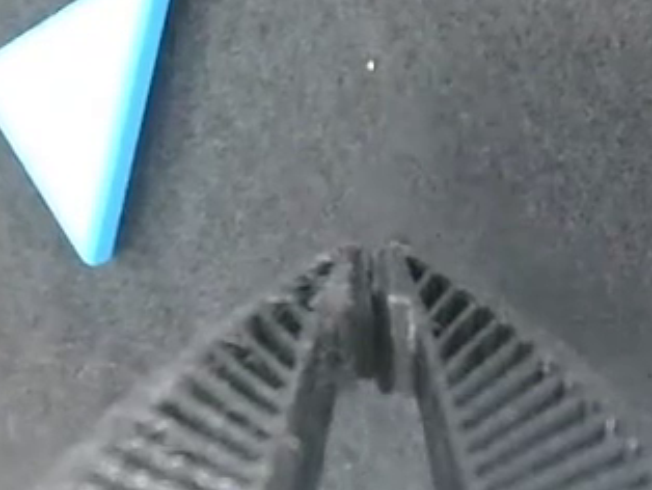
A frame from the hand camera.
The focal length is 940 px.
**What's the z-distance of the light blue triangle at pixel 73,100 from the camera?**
144 mm

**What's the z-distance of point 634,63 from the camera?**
135 mm

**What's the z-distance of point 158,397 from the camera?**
101 mm

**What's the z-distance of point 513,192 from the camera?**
140 mm

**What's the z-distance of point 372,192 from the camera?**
144 mm

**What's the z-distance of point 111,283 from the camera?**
154 mm

